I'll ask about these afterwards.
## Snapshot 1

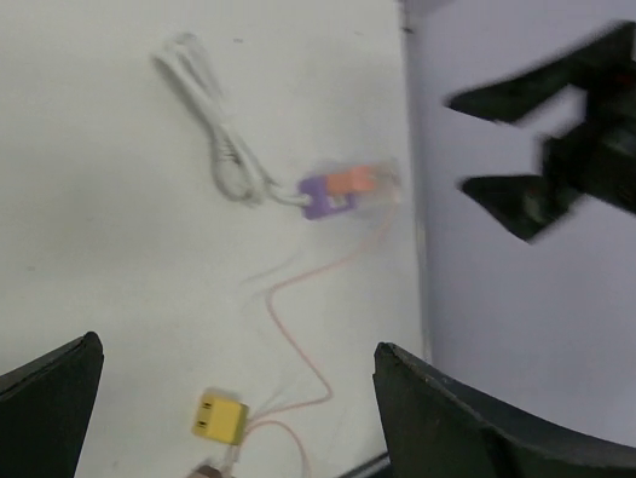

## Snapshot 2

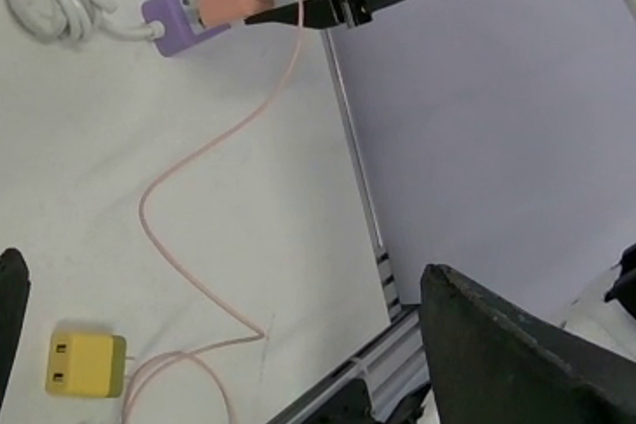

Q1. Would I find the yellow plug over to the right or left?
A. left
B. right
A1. A

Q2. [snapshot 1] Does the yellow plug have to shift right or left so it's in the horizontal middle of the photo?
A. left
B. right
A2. B

